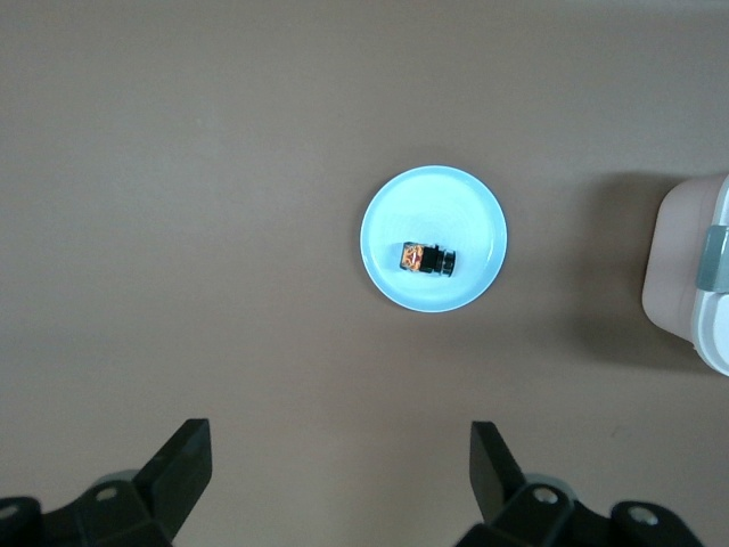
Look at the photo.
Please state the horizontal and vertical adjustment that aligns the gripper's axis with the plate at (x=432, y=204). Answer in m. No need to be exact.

In the gripper frame, pointing the fingers straight at the plate at (x=432, y=204) calls for a shift of 0.09 m to the right and 0.12 m up.

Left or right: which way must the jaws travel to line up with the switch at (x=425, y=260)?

Right, that's it.

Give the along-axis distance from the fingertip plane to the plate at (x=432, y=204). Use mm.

It's 419 mm.

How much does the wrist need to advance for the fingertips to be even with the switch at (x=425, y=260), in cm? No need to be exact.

39 cm.

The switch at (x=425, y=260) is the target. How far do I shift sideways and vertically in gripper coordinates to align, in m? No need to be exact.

To line the gripper up with the switch at (x=425, y=260) in its own frame, it should move 0.08 m to the right and 0.05 m up.

